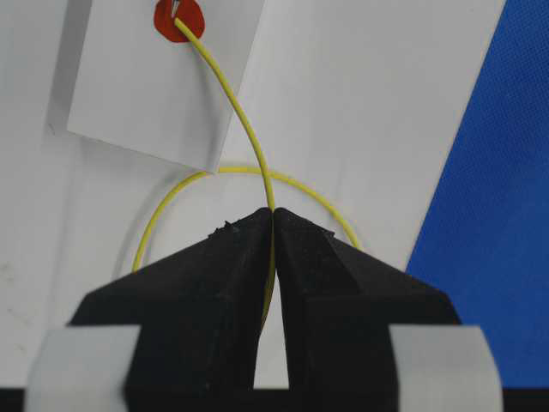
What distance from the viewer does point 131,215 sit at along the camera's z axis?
21.6cm

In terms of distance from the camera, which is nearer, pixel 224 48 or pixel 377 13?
pixel 224 48

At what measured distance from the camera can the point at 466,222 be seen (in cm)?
23.3

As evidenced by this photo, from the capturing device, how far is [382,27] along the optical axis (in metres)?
0.21

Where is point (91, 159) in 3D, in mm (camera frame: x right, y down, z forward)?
(-66, -17, 209)

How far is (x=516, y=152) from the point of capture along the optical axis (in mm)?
226

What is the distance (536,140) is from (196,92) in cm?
14.2

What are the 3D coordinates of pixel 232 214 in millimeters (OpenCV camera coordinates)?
(-13, 5, 220)

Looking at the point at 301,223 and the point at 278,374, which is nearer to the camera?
the point at 301,223

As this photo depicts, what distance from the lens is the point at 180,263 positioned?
0.10 meters

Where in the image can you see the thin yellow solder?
(244,120)

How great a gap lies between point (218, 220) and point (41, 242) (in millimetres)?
71

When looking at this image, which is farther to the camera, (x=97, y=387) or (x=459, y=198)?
(x=459, y=198)

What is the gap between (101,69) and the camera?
0.18 metres

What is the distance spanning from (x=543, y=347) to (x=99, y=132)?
0.715 ft

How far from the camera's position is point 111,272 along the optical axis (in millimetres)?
223

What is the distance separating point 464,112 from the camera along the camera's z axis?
0.22 m

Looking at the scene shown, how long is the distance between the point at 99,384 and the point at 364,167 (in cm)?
17.1
